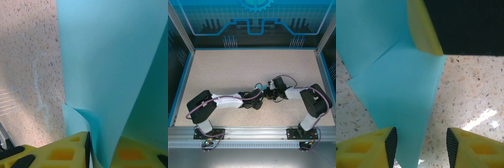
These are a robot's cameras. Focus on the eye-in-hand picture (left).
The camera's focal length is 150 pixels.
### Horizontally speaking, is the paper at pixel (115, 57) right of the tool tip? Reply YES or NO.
YES

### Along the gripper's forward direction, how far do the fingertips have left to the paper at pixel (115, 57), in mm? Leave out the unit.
16

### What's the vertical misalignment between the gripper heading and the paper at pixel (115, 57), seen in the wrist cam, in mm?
up 46

